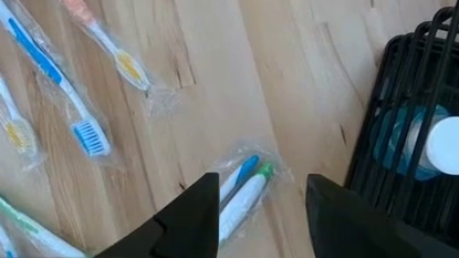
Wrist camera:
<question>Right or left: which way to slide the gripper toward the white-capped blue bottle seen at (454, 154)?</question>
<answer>right</answer>
